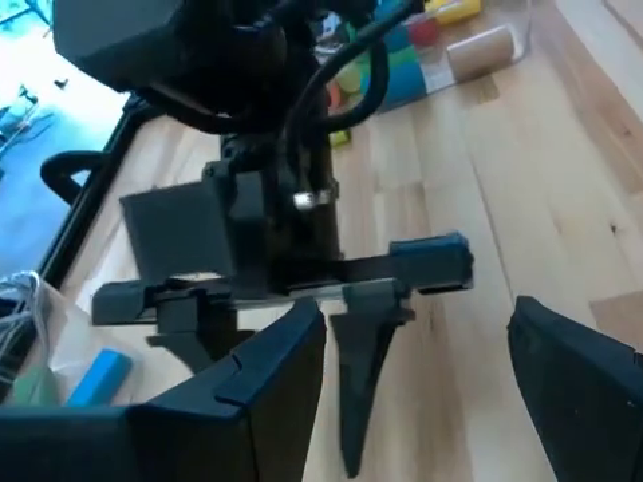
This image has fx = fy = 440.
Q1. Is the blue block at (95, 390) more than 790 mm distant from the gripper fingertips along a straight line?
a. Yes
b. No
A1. b

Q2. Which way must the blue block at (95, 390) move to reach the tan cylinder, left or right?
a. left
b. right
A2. b

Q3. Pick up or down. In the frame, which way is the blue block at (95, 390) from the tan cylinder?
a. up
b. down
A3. b

